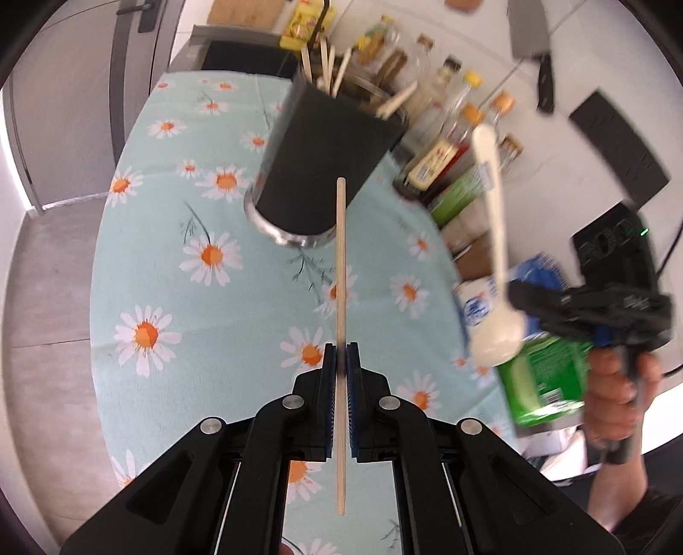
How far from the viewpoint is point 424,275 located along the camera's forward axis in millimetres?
357

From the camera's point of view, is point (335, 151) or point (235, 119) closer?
point (335, 151)

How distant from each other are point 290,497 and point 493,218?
0.25 m

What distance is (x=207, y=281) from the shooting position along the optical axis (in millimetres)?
219

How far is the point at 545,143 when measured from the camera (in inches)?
10.87

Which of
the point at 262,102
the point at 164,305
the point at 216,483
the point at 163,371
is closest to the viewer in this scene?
the point at 216,483

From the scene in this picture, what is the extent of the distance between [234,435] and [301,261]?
0.22m

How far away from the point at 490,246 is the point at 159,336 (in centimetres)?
41.0

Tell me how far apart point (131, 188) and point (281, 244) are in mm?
198

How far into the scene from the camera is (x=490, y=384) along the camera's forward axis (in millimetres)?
326

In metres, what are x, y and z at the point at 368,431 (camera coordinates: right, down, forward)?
(0.007, 0.044, 0.070)

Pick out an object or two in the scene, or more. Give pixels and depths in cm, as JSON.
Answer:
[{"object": "table", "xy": [141, 264], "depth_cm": 19.2}, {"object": "cup", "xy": [324, 170], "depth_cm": 20.4}]

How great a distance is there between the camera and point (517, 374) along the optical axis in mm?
322

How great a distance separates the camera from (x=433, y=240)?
0.41 meters

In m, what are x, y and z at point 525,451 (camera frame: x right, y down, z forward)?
(0.316, 0.286, 0.307)

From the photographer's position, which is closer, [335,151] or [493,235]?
[493,235]

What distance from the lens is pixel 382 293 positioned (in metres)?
0.31

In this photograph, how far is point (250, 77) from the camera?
43.1cm
